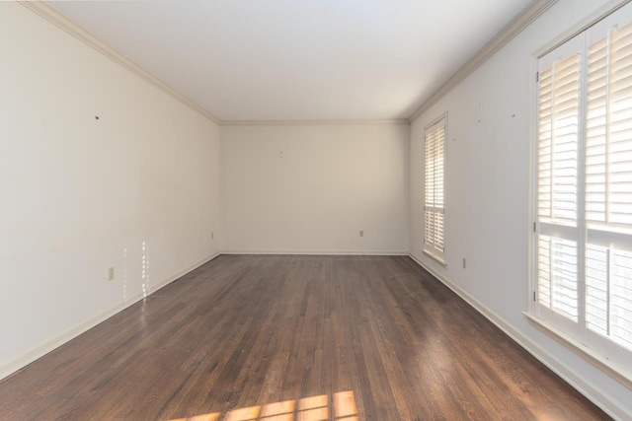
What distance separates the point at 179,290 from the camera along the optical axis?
416 cm

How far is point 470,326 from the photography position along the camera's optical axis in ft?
9.71

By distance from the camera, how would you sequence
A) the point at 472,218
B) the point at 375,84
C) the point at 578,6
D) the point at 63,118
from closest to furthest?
the point at 578,6
the point at 63,118
the point at 472,218
the point at 375,84

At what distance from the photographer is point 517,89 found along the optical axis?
2.70 metres

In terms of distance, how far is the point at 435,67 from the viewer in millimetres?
3723

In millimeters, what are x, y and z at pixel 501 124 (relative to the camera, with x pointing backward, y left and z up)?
(-2963, -1668, 774)

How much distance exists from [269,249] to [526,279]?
191 inches

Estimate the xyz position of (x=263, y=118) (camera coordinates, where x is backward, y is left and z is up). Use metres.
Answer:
(-6.28, 1.01, 1.75)

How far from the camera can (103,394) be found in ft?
6.44

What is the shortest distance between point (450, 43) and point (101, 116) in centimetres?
343

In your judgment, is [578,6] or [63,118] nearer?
[578,6]

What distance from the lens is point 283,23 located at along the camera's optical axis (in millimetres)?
2781

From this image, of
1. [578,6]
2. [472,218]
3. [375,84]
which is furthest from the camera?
[375,84]

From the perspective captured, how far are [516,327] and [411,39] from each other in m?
2.68

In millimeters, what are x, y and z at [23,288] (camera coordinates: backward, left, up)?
(-2332, 2077, -553)

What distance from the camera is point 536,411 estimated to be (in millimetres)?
1792

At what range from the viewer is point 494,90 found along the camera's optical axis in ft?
10.1

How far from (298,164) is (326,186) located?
2.35 feet

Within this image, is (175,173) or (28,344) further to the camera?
(175,173)

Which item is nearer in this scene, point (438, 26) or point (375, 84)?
point (438, 26)

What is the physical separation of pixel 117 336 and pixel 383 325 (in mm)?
2306

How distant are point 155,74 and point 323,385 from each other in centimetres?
387

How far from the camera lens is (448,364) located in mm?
2299
